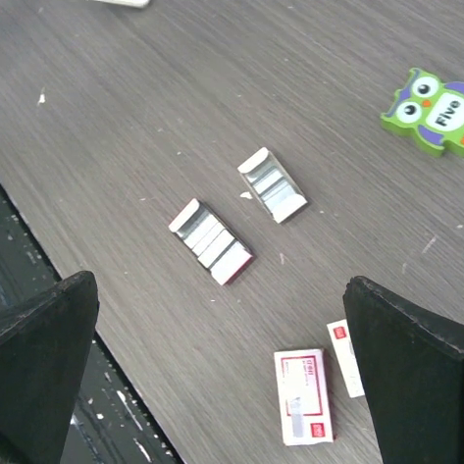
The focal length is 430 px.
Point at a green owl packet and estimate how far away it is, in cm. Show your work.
Pixel: (437, 113)
Endpoints: (419, 147), (457, 82)
Span in pixels = sqrt((457 - 419)^2 + (147 - 82)^2) = 75 px
Physical span ≈ 5.5 cm
Depth = focal length * physical span / span in pixels = 430 * 5.5 / 75 = 31.5 cm
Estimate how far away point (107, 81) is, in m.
0.454
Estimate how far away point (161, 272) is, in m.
0.391
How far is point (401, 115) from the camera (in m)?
0.324
